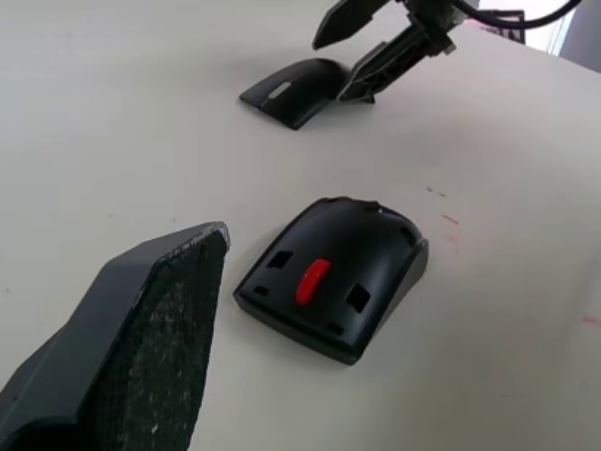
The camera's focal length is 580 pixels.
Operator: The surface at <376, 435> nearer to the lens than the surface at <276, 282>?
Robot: yep
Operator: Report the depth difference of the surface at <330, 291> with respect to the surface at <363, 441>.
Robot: 3.2 cm
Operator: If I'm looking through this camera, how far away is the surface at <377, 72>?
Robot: 41.3 cm
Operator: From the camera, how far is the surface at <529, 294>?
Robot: 27.4 cm
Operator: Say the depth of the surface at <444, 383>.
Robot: 21.8 cm
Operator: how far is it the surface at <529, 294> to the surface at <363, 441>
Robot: 12.8 cm
